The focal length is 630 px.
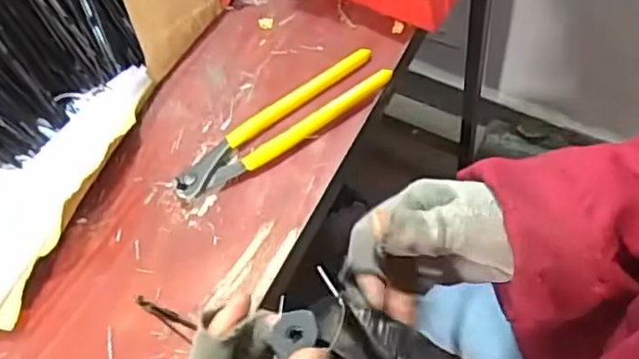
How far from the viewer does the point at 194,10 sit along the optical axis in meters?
0.58

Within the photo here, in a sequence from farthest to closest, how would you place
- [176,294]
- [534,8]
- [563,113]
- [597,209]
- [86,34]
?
[563,113] → [534,8] → [86,34] → [176,294] → [597,209]

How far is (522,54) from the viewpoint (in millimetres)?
1062

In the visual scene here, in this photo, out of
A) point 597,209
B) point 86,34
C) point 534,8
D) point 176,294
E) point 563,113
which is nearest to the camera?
point 597,209

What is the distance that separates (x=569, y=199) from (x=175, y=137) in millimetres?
351

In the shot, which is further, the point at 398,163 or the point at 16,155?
the point at 398,163

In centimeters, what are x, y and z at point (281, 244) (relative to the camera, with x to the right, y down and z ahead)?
(-2.7, 5.2, 50.7)

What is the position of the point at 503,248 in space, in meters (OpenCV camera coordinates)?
(0.098, 0.037, 0.324)

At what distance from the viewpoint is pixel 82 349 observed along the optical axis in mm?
496

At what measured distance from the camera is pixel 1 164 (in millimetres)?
576

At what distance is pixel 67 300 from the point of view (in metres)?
0.52

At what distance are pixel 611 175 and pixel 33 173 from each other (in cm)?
45.9

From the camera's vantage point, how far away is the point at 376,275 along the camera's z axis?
326mm

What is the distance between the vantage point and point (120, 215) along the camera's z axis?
1.776 ft

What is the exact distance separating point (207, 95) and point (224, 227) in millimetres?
128

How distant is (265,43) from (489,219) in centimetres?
33.1

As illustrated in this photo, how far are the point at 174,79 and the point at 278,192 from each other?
0.15 m

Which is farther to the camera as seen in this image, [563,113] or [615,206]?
[563,113]

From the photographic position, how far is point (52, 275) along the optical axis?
1.741 ft

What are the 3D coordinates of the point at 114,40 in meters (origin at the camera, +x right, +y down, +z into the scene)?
(-0.166, -0.115, 0.562)

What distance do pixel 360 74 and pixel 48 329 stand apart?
1.043 ft

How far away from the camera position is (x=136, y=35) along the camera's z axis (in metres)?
0.56

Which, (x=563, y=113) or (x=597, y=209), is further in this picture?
(x=563, y=113)
